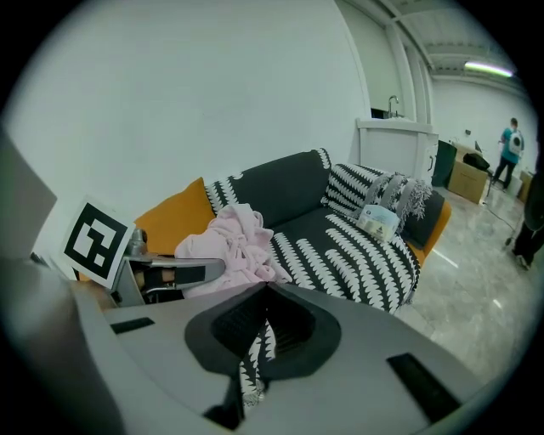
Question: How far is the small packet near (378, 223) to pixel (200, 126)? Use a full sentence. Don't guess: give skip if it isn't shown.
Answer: From the small packet near (378, 223) to pixel (200, 126) it is 737 mm.

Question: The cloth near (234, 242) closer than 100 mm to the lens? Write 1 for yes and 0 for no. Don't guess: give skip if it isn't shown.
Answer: 0

